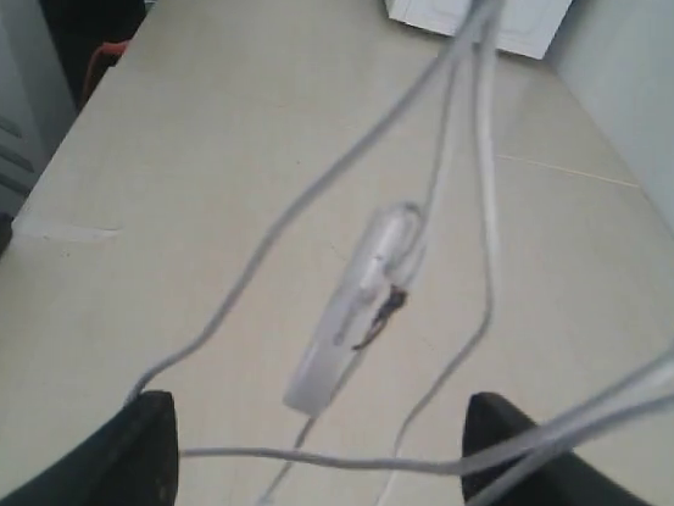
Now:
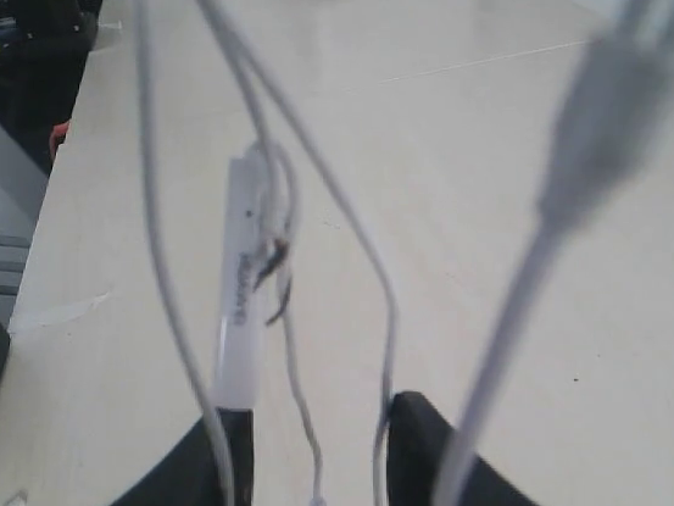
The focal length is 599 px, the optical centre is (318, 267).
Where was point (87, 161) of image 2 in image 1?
[132, 96]
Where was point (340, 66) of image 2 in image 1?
[391, 109]
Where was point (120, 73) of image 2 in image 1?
[187, 25]
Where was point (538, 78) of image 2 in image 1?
[557, 196]
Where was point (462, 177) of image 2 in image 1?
[465, 257]
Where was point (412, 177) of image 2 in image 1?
[423, 239]
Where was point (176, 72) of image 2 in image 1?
[240, 47]
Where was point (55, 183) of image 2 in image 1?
[95, 104]
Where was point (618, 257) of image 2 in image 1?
[573, 384]
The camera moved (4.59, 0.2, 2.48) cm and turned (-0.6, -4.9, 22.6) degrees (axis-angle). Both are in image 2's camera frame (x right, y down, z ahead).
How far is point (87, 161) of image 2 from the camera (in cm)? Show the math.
In image 1: (132, 96)
Lens distortion: small
Without the rotation = (132, 96) rotated by (0.6, 4.9, -22.6) degrees = (134, 167)
Parallax in x = 134 - 87 = 47 px
Pixels from centre = 134 - 318 = -184 px
Depth = (focal length · move right - pixels from centre · move ahead) / parallax = (599 · 4.59 - (-184) · 2.48) / 47 = (2749.41 - (-456.32)) / 47 = 3205.73 / 47 = 68.2 cm
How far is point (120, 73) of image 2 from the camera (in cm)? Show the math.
In image 1: (187, 25)
Lens distortion: small
Without the rotation = (187, 25) rotated by (0.6, 4.9, -22.6) degrees = (156, 81)
Parallax in x = 156 - 120 = 36 px
Pixels from centre = 156 - 318 = -162 px
Depth = (focal length · move right - pixels from centre · move ahead) / parallax = (599 · 4.59 - (-162) · 2.48) / 36 = (2749.41 - (-401.76)) / 36 = 3151.17 / 36 = 87.5 cm
